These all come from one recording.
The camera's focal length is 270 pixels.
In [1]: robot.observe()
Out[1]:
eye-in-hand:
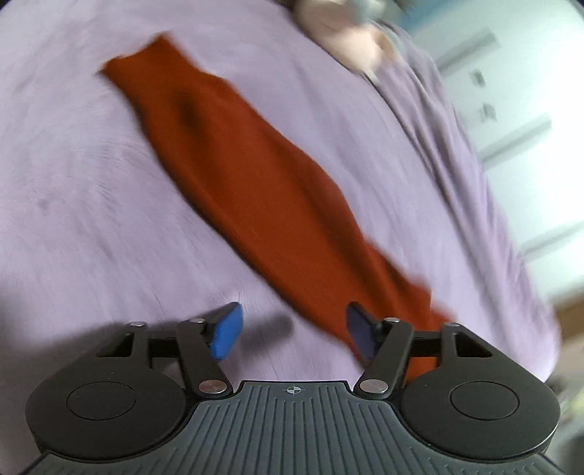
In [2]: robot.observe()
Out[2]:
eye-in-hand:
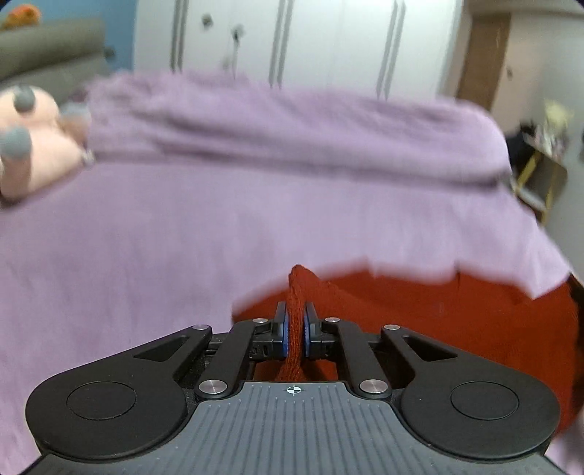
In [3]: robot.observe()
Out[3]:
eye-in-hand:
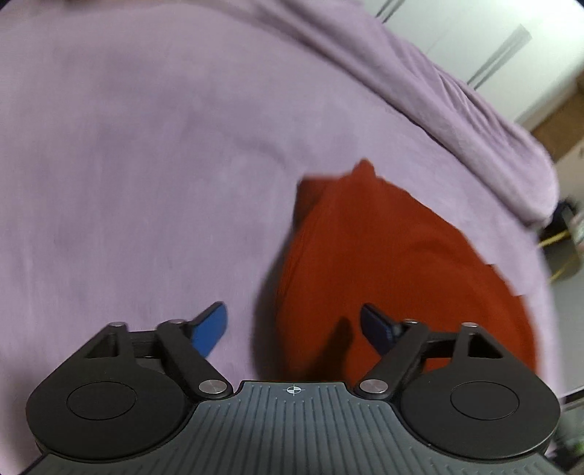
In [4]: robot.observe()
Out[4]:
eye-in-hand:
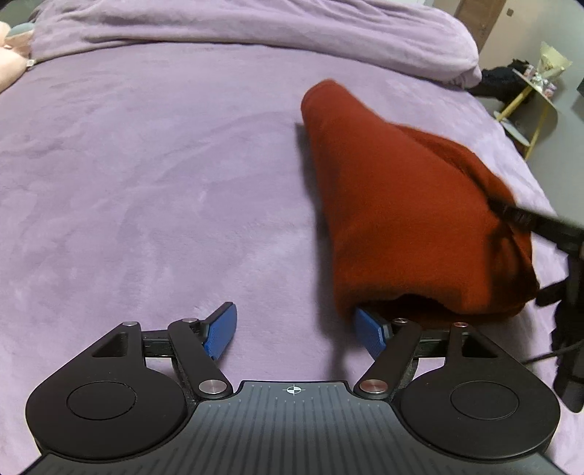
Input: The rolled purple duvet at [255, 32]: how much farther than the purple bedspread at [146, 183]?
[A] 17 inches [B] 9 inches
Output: [B] 9 inches
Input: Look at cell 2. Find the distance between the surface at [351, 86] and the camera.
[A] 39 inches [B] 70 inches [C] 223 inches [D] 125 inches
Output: [B] 70 inches
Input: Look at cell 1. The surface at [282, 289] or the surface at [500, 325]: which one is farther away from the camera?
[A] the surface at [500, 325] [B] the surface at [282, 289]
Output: [A] the surface at [500, 325]
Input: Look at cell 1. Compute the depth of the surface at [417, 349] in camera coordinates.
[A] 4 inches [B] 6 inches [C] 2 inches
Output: [A] 4 inches
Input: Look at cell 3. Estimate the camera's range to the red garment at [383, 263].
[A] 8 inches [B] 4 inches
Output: [A] 8 inches
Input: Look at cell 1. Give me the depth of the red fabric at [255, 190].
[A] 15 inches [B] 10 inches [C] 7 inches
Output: [C] 7 inches
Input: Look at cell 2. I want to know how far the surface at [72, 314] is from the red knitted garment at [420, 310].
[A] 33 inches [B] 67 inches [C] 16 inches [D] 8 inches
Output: [C] 16 inches
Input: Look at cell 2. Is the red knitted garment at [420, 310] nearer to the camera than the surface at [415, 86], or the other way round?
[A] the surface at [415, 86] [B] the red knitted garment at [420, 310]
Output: [B] the red knitted garment at [420, 310]
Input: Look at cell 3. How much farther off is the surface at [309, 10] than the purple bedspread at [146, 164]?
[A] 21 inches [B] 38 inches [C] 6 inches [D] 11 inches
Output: [D] 11 inches
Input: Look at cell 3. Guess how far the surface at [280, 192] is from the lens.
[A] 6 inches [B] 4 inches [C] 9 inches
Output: [C] 9 inches
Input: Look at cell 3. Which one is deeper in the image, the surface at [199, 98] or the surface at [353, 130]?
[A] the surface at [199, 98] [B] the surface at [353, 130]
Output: [B] the surface at [353, 130]
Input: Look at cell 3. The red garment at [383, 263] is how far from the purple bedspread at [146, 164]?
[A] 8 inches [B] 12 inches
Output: [A] 8 inches
